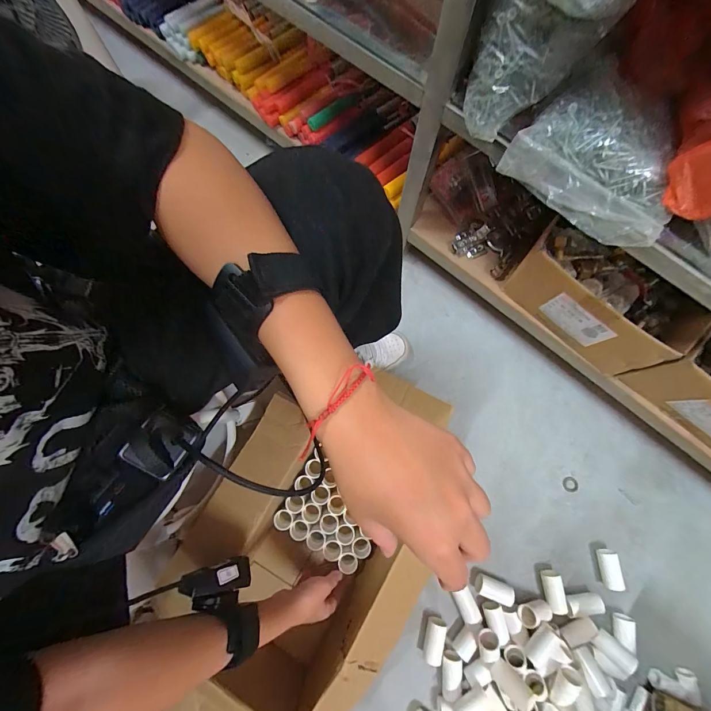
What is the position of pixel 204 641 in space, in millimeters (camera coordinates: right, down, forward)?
(-137, 259, 304)

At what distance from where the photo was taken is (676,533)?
0.566m

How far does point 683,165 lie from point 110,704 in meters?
0.614

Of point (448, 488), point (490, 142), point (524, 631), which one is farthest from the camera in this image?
point (524, 631)

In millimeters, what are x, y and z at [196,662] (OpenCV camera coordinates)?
(-137, 265, 289)

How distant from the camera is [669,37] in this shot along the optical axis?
11.83 inches

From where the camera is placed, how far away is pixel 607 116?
0.302 meters

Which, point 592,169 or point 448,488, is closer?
point 448,488

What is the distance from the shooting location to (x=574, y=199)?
336 mm

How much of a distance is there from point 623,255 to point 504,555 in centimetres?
49.7

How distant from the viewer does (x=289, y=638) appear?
553 mm

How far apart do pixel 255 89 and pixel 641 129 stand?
594 mm

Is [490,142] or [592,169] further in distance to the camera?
[490,142]

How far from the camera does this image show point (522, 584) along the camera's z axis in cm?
55.3

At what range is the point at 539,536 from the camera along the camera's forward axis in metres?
0.576

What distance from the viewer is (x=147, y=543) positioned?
18.41 inches

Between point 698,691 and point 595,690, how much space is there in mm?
180

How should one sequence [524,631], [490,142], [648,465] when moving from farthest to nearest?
[648,465], [524,631], [490,142]

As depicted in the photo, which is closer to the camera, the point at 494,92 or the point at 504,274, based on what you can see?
the point at 494,92

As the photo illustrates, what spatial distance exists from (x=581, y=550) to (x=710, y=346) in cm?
37.6

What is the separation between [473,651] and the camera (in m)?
0.509

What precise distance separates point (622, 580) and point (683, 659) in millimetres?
147

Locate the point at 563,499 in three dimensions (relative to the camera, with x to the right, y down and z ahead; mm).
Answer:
(364, 252, 587)
